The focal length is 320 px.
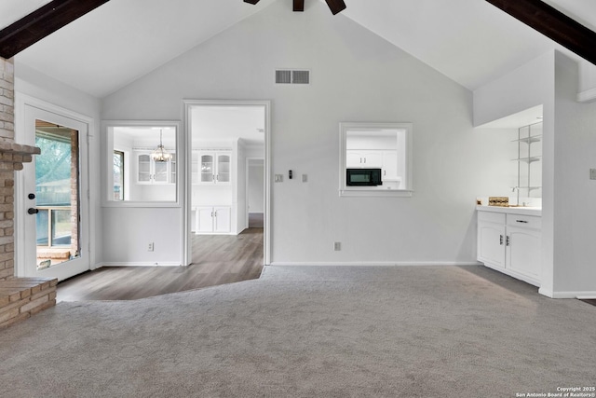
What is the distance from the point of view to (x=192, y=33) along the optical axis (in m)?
4.07

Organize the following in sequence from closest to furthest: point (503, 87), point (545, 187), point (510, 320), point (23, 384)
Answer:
point (23, 384) → point (510, 320) → point (545, 187) → point (503, 87)

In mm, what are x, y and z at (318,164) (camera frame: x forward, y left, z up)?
(4426, -278, 479)

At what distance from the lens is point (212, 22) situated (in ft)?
13.5

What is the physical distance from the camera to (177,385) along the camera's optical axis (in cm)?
170

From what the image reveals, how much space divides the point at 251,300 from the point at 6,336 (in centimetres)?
181

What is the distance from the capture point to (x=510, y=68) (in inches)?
146

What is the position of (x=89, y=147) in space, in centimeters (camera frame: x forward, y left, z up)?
(416, 272, 67)

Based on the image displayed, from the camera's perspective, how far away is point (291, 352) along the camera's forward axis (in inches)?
80.8

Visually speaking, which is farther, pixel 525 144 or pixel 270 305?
pixel 525 144

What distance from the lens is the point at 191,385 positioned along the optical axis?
1.70 meters

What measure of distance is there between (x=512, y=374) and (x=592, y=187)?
2506 millimetres

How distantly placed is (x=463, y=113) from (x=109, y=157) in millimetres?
5002

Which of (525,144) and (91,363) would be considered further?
(525,144)

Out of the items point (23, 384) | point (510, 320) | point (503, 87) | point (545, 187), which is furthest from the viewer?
point (503, 87)

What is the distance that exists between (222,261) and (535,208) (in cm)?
412

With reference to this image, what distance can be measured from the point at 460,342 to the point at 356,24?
4.07 metres

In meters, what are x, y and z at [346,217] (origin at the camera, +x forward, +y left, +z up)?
(4.46, -0.68, -0.26)

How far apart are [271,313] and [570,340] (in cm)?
219

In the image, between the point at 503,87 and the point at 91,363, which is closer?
the point at 91,363

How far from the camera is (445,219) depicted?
4488 mm

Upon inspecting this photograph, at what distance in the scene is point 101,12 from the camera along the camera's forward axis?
10.1 feet

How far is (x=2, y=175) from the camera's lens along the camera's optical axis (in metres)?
2.86
